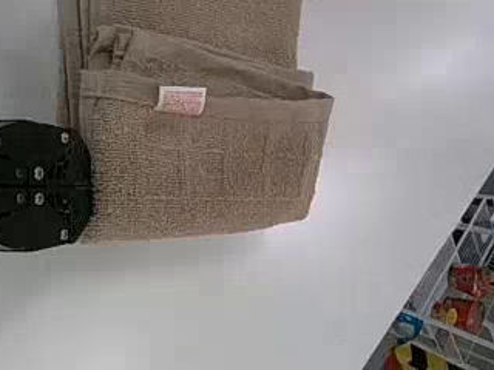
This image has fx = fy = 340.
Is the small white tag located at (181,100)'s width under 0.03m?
Yes.
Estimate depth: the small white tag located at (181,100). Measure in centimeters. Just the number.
18.7
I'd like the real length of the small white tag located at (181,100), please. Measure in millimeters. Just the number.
26
